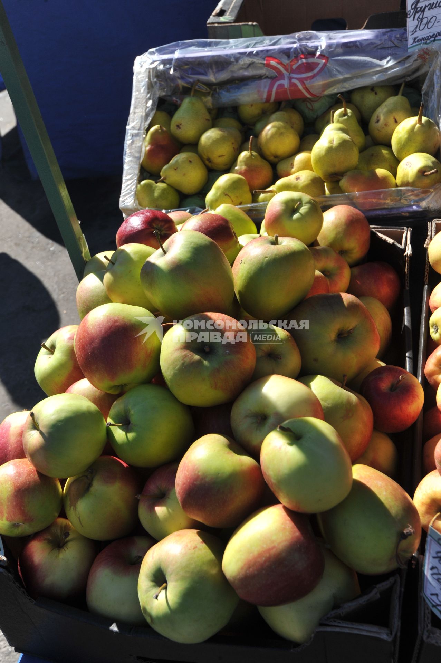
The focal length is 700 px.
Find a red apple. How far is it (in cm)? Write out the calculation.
Pixel: (392, 397)
Edges: (381, 366), (404, 430)
Apparent span = √((404 - 381)² + (430 - 366)²) = 68 px
Real span ≈ 5.9 cm
Distance from the camera = focal length × real span / apparent span = 700 × 5.9 / 68 = 60.7 cm
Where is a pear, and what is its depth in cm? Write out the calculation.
Pixel: (389, 118)
Edges: (373, 141), (404, 84)
Apparent span = √((404 - 373)² + (141 - 84)²) = 65 px
Real span ≈ 8.8 cm
Distance from the camera = focal length × real span / apparent span = 700 × 8.8 / 65 = 94.8 cm
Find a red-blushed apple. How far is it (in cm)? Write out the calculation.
Pixel: (185, 587)
Edges: (182, 530), (191, 642)
Apparent span = √((191 - 182)² + (642 - 530)²) = 112 px
Real span ≈ 8.2 cm
Distance from the camera = focal length × real span / apparent span = 700 × 8.2 / 112 = 51.2 cm
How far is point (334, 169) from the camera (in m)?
0.886
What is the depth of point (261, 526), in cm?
50.0
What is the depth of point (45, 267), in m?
1.334
